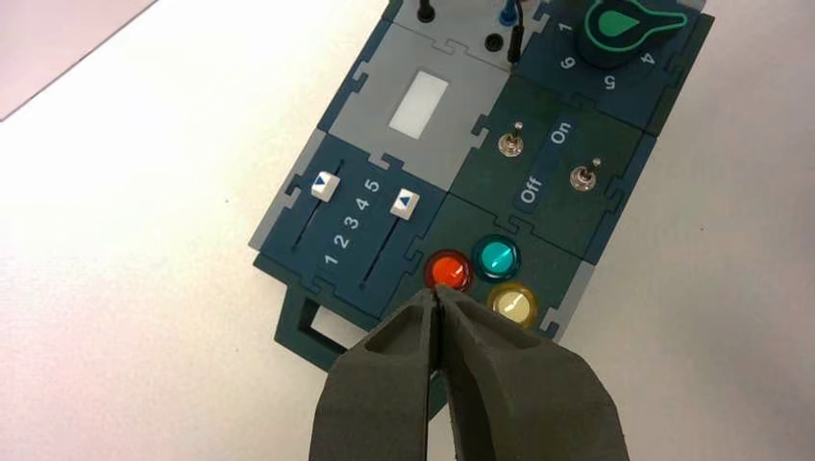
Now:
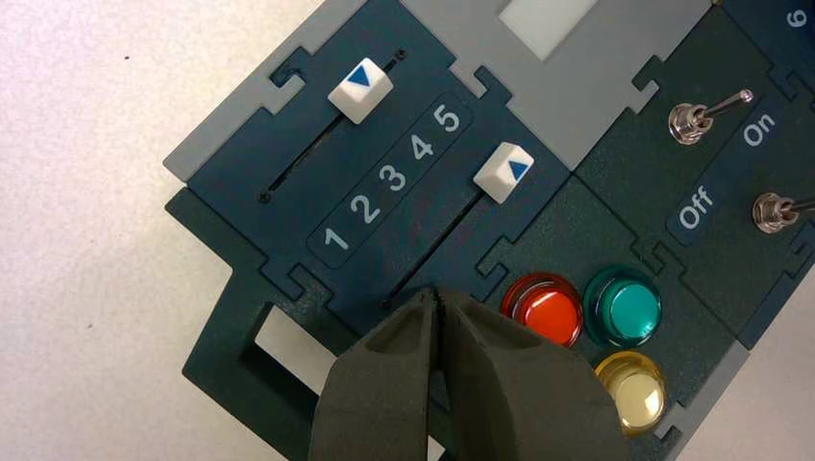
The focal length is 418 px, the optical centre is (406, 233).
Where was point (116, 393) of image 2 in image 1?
[256, 385]
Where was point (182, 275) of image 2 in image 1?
[276, 310]
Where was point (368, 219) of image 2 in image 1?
[344, 245]
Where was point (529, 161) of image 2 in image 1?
[410, 195]
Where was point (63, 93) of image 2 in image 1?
[202, 227]
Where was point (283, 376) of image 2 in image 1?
[325, 338]
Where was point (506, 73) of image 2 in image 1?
[398, 152]
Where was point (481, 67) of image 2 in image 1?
[385, 154]
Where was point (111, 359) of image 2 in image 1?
[249, 366]
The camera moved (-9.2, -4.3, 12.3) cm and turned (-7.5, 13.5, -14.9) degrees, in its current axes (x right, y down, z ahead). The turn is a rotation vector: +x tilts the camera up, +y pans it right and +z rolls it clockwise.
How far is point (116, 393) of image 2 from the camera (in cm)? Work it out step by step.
In image 1: (256, 385)
Lens distortion: small
With the camera's turn undone = (256, 385) rotated by (7.5, -13.5, 14.9) degrees = (109, 281)
Parallax in y = 281 - 393 = -112 px
Pixels from centre = 281 - 233 = 48 px
Depth = (focal length * move down - pixels from centre * move ahead) / parallax = (418 * (-4.3) - 48 * 12.3) / (-112) = (-1797.4 - 590.4) / (-112) = -2387.8 / (-112) = 21.3 cm
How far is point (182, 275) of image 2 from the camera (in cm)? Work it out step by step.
In image 1: (276, 310)
Lens distortion: small
With the camera's turn undone = (276, 310) rotated by (7.5, -13.5, 14.9) degrees = (150, 207)
Parallax in y = 207 - 275 = -68 px
Pixels from centre = 207 - 233 = -26 px
Depth = (focal length * move down - pixels from centre * move ahead) / parallax = (418 * (-4.3) - (-26) * 12.3) / (-68) = (-1797.4 - (-319.8)) / (-68) = -1477.6 / (-68) = 21.7 cm
